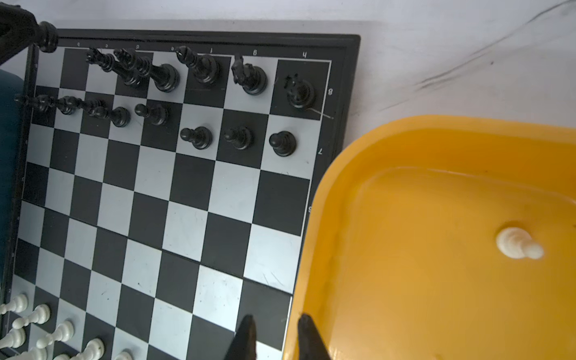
the white pawn at (518, 244) distance from viewpoint: 5.9 inches
the yellow bin at (443, 126) distance from viewpoint: 4.5 inches
the surface at (126, 222) distance from viewpoint: 8.6 inches
the surface at (159, 355) distance from viewpoint: 8.2 inches
the surface at (535, 111) distance from viewpoint: 6.3 inches
